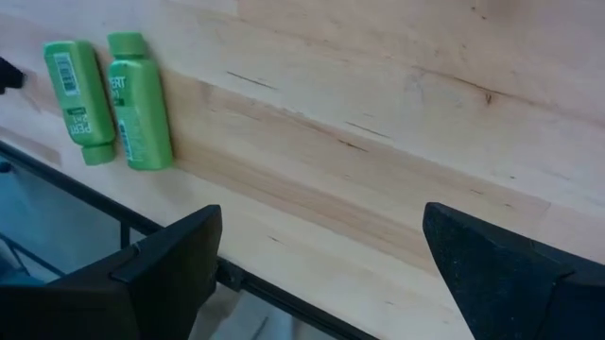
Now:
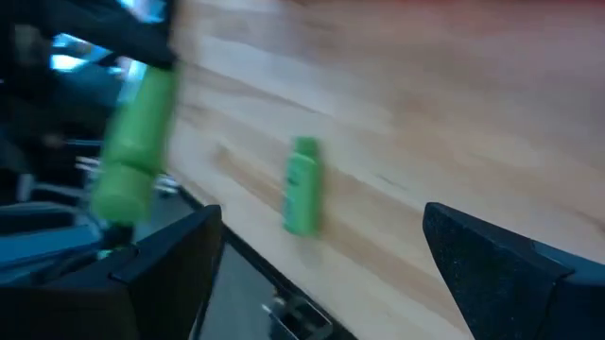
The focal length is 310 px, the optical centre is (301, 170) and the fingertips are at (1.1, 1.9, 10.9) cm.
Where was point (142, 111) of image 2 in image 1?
out of view
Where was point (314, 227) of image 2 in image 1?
[172, 157]
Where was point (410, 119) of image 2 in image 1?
out of view
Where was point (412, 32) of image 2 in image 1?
out of view
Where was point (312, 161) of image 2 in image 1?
[142, 66]
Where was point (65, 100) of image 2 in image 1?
out of view
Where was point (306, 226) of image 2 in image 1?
[163, 158]
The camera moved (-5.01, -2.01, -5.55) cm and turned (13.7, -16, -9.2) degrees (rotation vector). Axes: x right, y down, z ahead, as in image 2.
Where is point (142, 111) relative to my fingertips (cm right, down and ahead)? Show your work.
Same point in image 1: out of view, so can't triangulate
Depth ≈ 13.9 cm
Right of the camera = (x - centre x) · depth / focal length = (142 - 301) · 13.9 / 310 = -7.1 cm
Down from the camera = (y - centre y) · depth / focal length = (111 - 170) · 13.9 / 310 = -2.6 cm
From the fingertips = (right, down, depth) - fingertips = (-7.1, -2.6, 13.9) - (1.1, 1.9, 10.9) = (-8.2, -4.5, 3.0) cm
Would the fingertips close on that exact spot? no
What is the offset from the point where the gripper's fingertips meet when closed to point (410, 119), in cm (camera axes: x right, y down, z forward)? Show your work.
Same point in image 1: out of view, so can't triangulate
Depth ≈ 26.2 cm
Right of the camera = (x - centre x) · depth / focal length = (410 - 301) · 26.2 / 310 = 9.2 cm
Down from the camera = (y - centre y) · depth / focal length = (119 - 170) · 26.2 / 310 = -4.3 cm
From the fingertips = (right, down, depth) - fingertips = (9.2, -4.3, 26.2) - (1.1, 1.9, 10.9) = (8.1, -6.2, 15.3) cm
Would the fingertips close on that exact spot? no
